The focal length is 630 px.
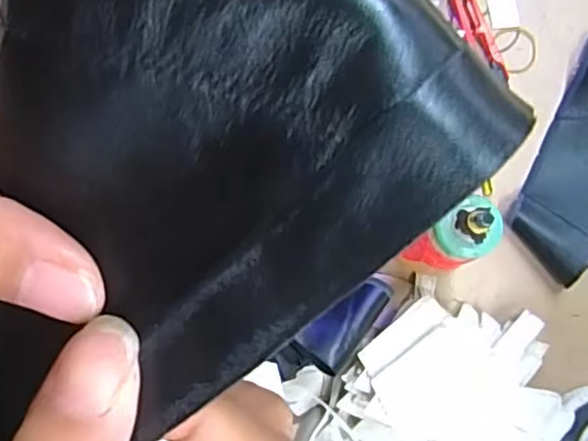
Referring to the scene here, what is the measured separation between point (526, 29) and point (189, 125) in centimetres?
56.2

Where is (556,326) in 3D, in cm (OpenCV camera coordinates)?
(22.7, 9.1, 57.0)

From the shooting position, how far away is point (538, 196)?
570mm

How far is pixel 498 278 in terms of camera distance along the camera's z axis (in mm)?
573

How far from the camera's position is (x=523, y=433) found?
0.515 metres

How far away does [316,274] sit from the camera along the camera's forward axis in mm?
110

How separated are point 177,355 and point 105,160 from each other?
40 mm

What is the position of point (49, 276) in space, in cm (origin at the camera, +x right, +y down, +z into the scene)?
(-4.8, 1.1, 12.1)

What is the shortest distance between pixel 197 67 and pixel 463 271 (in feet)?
1.643

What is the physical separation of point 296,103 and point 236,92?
0.036ft

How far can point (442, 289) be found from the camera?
0.568 metres

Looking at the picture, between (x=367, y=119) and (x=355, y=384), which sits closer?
(x=367, y=119)

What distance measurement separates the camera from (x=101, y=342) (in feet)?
0.394

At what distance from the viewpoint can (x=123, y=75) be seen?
0.109m

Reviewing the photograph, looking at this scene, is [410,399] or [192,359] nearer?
[192,359]

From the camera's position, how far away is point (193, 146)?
11.5 centimetres

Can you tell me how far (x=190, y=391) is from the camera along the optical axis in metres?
0.122

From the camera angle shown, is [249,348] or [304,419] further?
[304,419]

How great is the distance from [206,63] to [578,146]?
0.544 m

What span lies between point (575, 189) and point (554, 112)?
2.90 inches

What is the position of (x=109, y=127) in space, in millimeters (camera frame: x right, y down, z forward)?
(-35, -18, 116)
